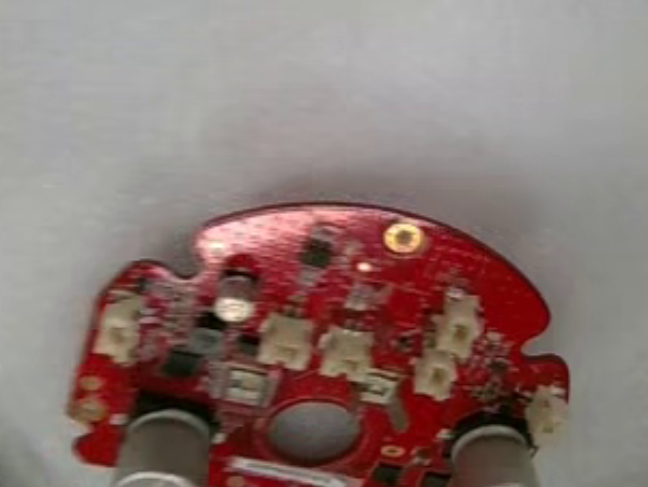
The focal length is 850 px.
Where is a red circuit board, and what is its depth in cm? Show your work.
Pixel: (395, 289)
Opposite edges: (76, 379), (567, 379)
Span in pixels = 567 - 76 = 491 px
True span ≈ 9.3 cm
Distance = focal length * true span / span in pixels = 850 * 9.3 / 491 = 16.1 cm
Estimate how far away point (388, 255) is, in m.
0.149
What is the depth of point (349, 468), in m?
0.173
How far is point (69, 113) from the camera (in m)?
0.146
